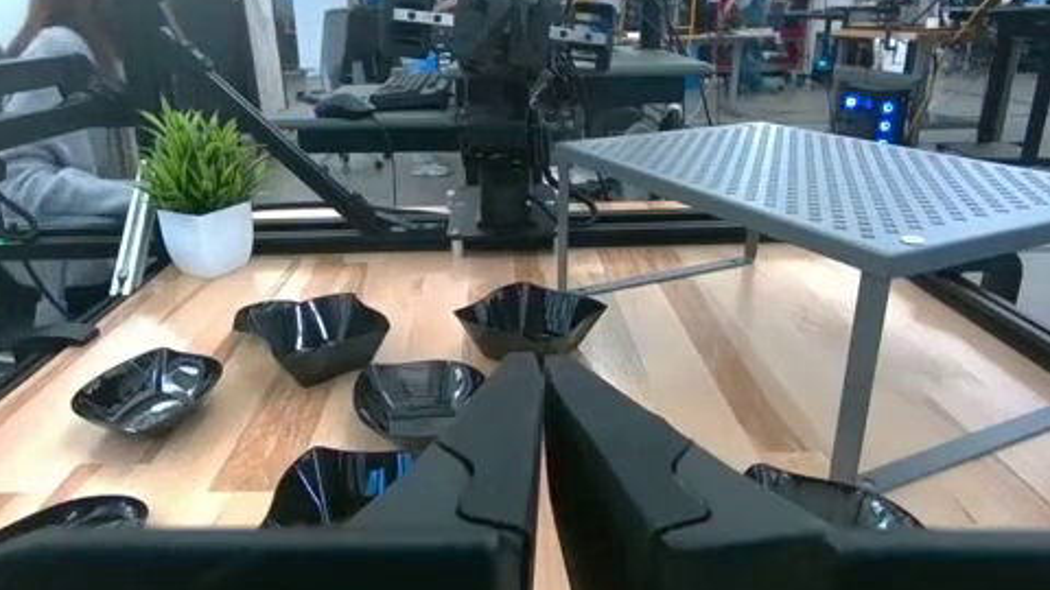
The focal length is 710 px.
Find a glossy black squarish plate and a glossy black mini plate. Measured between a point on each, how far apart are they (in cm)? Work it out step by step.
Glossy black squarish plate: pixel (313, 322), depth ~ 54.2 cm
Glossy black mini plate: pixel (145, 396), depth ~ 46.3 cm
Offset in the image plane ~ 10.3 cm
Depth offset = 54.2 - 46.3 = 7.9 cm
Distance = sqrt(offset in the image plane**2 + depth offset**2) = sqrt(10.3**2 + 7.9**2) = 13.0 cm
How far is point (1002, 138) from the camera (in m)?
4.110
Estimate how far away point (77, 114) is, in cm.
75.1
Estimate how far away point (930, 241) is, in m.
0.334
